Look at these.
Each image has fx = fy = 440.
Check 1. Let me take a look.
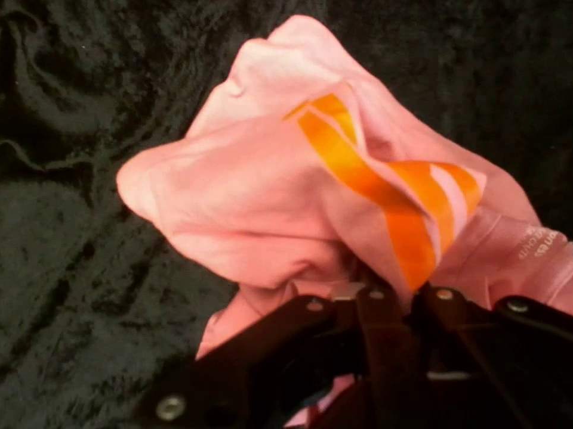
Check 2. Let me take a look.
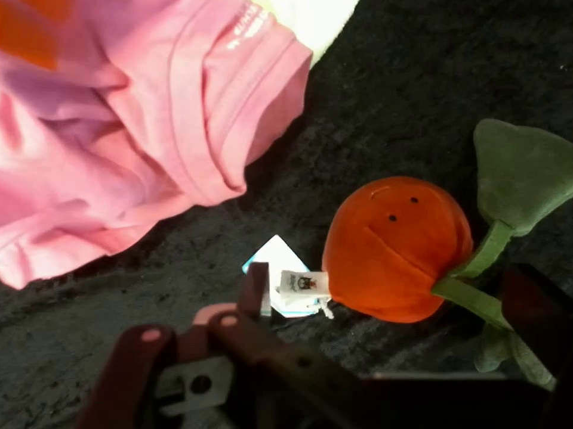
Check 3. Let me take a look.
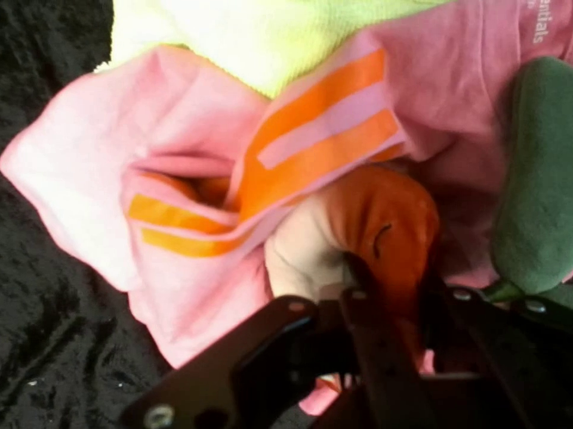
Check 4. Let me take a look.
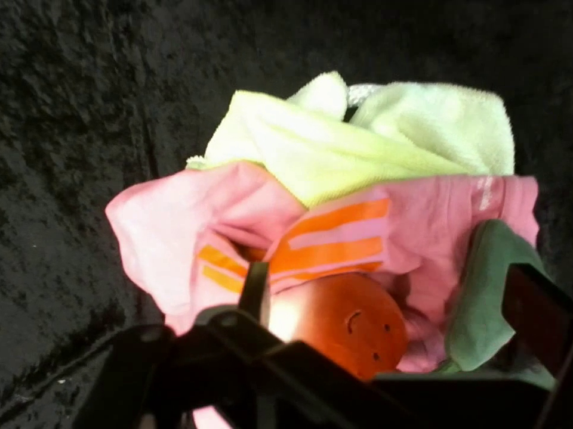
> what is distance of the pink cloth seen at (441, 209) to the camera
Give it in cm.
22
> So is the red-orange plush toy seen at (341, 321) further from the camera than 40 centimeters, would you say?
Nope
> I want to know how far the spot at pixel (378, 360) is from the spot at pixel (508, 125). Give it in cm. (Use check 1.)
22
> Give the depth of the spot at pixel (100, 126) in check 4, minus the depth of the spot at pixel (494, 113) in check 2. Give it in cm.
7
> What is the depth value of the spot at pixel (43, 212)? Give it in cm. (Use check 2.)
19
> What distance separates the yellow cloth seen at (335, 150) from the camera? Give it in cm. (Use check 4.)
23
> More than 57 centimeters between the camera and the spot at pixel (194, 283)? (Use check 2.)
Nope
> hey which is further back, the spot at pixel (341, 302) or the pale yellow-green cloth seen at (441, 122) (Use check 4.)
pale yellow-green cloth seen at (441, 122)
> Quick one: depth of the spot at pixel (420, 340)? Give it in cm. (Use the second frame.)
28
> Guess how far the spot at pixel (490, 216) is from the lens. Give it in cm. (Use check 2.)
20
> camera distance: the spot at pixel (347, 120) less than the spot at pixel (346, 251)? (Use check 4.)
Nope
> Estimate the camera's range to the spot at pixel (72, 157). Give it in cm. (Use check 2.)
17
